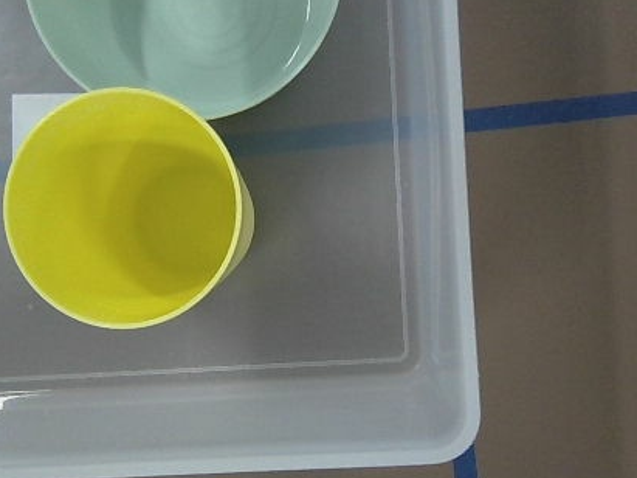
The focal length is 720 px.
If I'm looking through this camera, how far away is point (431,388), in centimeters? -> 27.9 cm.
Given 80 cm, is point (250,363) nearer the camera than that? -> Yes.
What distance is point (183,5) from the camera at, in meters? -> 0.320 m.
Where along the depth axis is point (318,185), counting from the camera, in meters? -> 0.315 m.
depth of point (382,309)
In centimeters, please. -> 31.1 cm.
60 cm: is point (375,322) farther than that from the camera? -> No.
